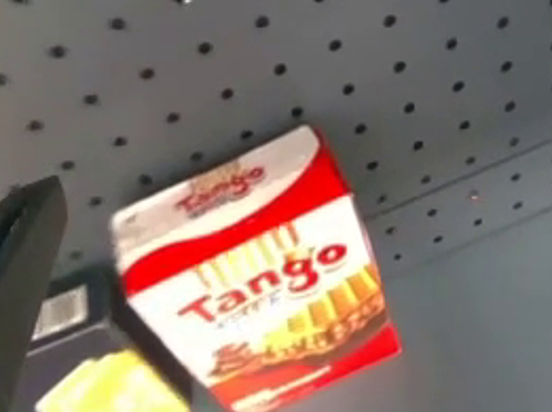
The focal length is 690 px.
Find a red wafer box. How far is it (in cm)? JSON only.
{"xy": [248, 269], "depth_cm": 28.9}
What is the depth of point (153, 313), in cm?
29.3
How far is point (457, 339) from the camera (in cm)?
37.5
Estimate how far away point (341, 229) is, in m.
0.287
